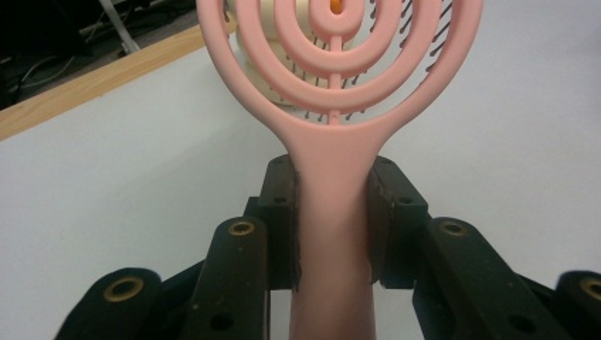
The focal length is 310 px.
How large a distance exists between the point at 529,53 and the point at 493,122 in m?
0.112

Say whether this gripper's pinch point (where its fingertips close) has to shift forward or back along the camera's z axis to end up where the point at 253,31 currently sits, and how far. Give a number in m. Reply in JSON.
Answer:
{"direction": "back", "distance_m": 0.040}

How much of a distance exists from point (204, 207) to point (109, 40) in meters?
1.755

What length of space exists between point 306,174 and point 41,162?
300 millimetres

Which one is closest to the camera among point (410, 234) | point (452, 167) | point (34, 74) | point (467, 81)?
point (410, 234)

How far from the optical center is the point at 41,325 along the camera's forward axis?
18.6cm

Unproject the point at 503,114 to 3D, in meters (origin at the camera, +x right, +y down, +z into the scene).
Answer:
(0.169, -0.047, 0.254)

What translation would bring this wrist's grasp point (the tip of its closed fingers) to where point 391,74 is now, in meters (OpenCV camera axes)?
(0.012, -0.030, -0.040)

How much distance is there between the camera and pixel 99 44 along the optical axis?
1.552m

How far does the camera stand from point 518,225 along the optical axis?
196 mm

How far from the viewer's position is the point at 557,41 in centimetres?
30.6

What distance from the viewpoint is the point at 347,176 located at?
3.14 inches

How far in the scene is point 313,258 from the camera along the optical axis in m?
0.087

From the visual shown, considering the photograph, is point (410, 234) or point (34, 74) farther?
point (34, 74)

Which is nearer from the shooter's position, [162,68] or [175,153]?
[175,153]

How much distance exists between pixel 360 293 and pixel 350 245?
0.53 inches

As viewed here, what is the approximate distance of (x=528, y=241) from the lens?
0.620 ft

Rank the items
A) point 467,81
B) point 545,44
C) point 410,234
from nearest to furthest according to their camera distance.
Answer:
point 410,234, point 467,81, point 545,44

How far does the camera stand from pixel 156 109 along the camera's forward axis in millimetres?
300

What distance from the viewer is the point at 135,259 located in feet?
0.677

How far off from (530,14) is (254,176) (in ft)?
1.165

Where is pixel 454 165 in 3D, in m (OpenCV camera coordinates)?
(0.115, -0.004, 0.229)

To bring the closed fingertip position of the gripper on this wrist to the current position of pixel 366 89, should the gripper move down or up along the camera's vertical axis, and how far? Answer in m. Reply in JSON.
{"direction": "up", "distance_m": 0.027}

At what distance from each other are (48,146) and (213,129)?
6.15 inches

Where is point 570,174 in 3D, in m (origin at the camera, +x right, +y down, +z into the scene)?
(0.189, 0.003, 0.214)

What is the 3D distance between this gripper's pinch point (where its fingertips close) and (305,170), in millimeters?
35

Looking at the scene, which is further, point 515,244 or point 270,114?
point 515,244
